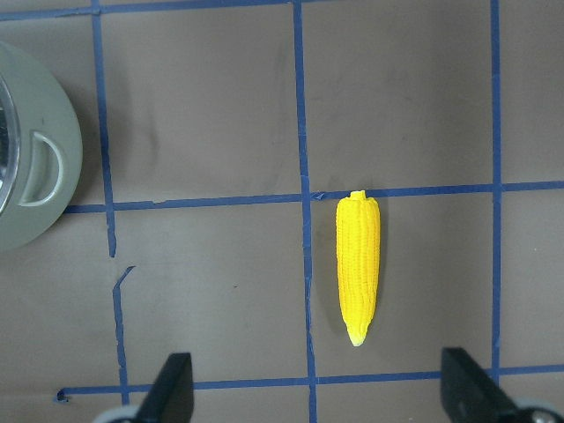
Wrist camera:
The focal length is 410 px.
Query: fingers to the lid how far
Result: 36.1cm
